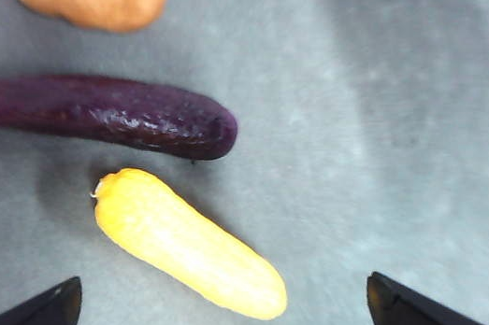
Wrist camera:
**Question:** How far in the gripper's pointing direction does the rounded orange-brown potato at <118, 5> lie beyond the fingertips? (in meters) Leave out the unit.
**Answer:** 0.159

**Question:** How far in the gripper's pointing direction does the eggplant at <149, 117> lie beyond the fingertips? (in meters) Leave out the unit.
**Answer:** 0.131

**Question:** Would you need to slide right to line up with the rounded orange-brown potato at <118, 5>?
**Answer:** No

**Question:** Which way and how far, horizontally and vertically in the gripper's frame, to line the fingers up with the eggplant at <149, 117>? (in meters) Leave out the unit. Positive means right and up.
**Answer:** [-0.044, 0.032]

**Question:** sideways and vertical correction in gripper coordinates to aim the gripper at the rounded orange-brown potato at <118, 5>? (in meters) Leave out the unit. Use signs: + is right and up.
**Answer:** [-0.063, 0.093]

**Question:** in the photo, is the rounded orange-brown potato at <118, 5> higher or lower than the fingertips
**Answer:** Higher

